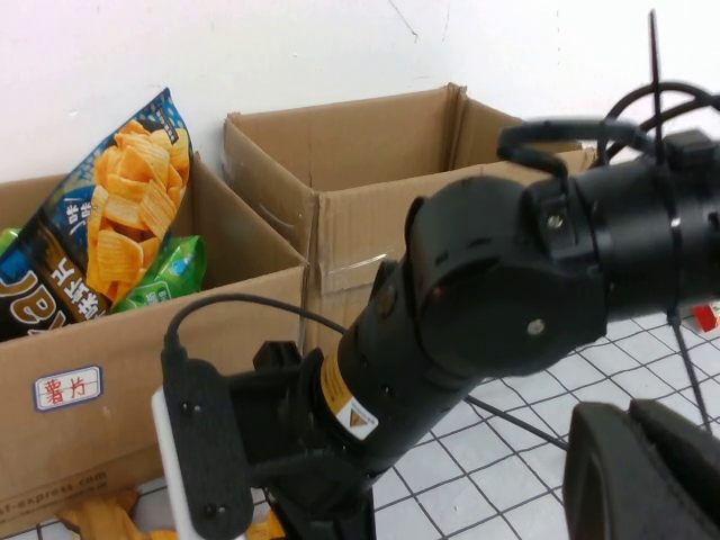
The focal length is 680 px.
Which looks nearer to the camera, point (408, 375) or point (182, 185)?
point (408, 375)

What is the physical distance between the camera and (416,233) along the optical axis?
258 mm

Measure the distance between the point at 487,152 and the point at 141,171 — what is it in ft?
1.22

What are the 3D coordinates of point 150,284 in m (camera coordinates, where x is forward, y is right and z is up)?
(0.508, -0.154, -0.003)

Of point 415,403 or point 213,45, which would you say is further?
point 213,45

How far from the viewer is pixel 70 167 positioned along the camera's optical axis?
56.8cm

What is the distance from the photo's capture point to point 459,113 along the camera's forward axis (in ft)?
2.37

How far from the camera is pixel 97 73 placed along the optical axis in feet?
1.78

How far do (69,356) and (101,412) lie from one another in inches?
2.04

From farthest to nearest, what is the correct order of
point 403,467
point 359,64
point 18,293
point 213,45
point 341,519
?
point 359,64 → point 213,45 → point 403,467 → point 18,293 → point 341,519

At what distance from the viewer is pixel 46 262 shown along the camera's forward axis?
393 mm

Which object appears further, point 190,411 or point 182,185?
point 182,185

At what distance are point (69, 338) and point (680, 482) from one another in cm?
36.2

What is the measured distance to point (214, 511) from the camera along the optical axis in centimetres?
25.8

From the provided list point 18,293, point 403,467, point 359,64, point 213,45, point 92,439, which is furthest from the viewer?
point 359,64

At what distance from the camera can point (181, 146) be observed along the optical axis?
20.39 inches

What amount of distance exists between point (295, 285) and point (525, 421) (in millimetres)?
242

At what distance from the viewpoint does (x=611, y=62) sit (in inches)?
33.33

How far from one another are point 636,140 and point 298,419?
0.18m

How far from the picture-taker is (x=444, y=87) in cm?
72.0

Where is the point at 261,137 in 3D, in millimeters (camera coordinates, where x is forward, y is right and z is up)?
(618, -87, 130)

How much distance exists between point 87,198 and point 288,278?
0.444 feet

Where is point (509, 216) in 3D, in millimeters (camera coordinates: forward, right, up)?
(239, 54, 23)
